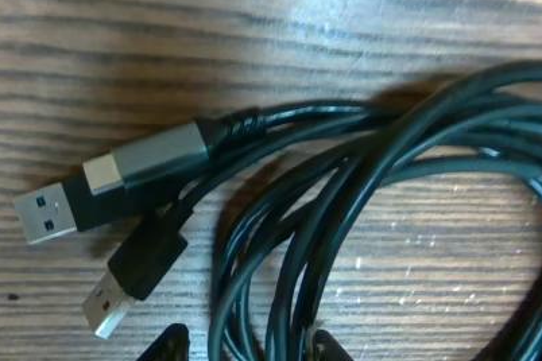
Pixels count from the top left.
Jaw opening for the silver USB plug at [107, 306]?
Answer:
around 1.2 centimetres
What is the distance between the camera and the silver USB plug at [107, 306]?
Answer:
around 10.5 centimetres
